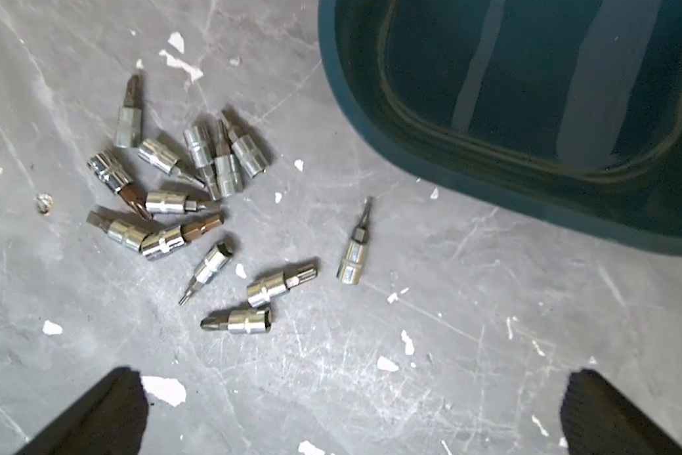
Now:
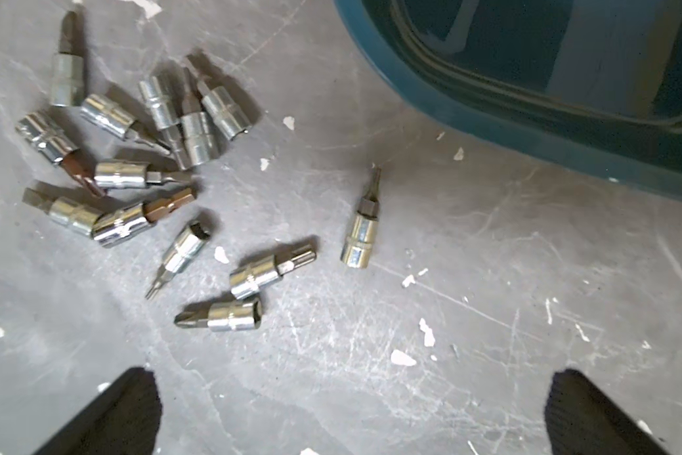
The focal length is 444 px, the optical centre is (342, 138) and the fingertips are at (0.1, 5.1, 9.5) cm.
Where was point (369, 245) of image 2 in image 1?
[360, 266]
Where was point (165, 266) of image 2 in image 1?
[195, 277]
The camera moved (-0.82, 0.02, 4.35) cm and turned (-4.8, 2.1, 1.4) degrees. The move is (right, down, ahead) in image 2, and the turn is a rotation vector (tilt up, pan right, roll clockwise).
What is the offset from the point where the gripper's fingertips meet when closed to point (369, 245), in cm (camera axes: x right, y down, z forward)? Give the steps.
In image 1: (360, 266)
Lens distortion: small
Without the rotation = (360, 266) rotated by (4.8, -2.1, -1.4) degrees = (346, 226)
Parallax in x = 346 - 369 = -23 px
Pixels from centre = 346 - 342 = 4 px
Depth = (focal length * move right - pixels from centre * move ahead) / parallax = (444 * (-0.82) - 4 * 4.35) / (-23) = (-364.08 - 17.4) / (-23) = -381.48 / (-23) = 16.6 cm
Right of the camera ~ 1.0 cm
Down from the camera ~ 3.8 cm
From the fingertips = (right, down, depth) - fingertips = (1.0, 3.8, 16.6) - (0.1, 5.1, 9.5) = (0.9, -1.3, 7.1) cm
Is that point where the fingertips would close? no
